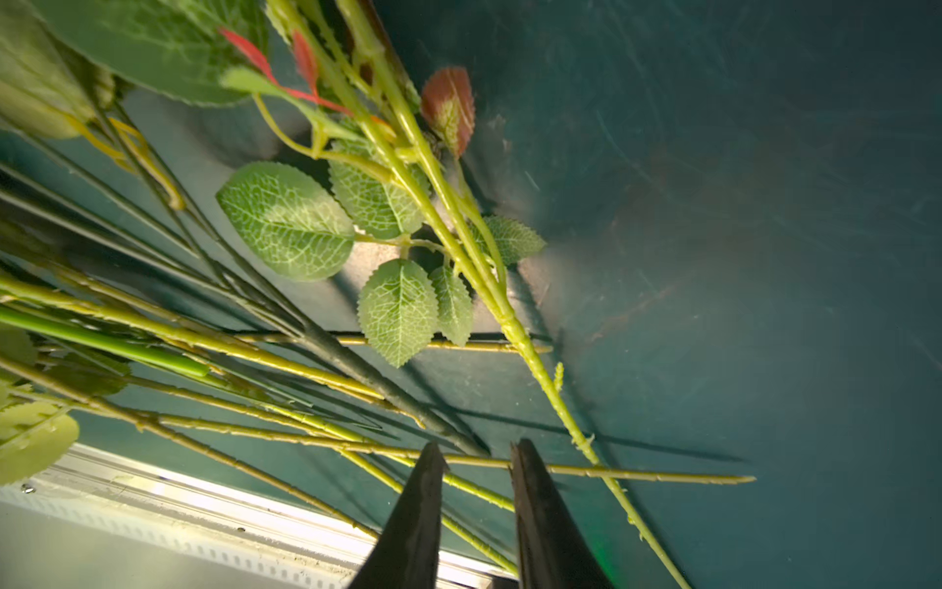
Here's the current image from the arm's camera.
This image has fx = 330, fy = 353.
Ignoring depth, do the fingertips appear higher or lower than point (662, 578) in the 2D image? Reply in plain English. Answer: In the 2D image, the fingertips appear higher than point (662, 578).
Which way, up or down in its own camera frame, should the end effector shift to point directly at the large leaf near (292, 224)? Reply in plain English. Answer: I'd say up.
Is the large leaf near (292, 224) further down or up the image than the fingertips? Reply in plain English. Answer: The large leaf near (292, 224) is further up in the image.
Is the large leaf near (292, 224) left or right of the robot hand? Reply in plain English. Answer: Looks like left.
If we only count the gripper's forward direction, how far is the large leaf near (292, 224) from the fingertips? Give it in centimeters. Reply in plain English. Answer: About 4.2 centimeters, forward only.
